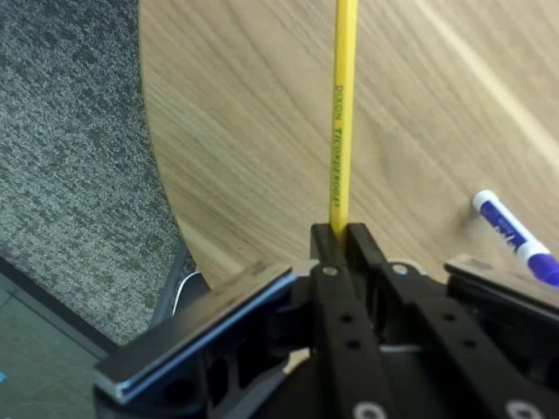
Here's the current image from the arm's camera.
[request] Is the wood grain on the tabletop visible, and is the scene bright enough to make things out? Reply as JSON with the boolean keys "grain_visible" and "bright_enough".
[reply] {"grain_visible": true, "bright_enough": true}
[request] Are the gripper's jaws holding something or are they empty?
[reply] The jaws are holding a yellow pencil.
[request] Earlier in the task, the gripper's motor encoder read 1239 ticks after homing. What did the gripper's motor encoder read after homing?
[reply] It read 1239 ticks after homing.
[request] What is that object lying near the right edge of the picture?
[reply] It is a white marker with a purple-blue label and a purple-blue end.
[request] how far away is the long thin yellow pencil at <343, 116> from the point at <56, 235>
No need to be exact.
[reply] 124 centimetres
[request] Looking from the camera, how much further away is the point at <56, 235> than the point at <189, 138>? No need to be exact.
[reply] 85 centimetres
